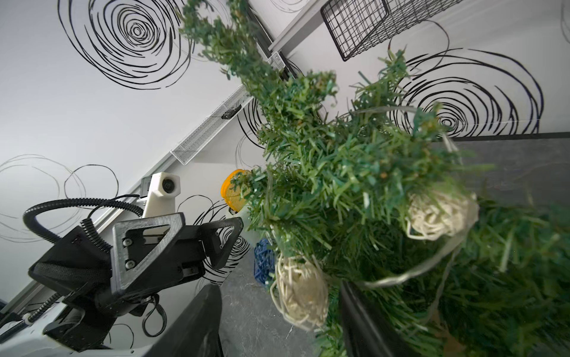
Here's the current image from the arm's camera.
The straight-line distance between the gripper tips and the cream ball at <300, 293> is 0.010 m.
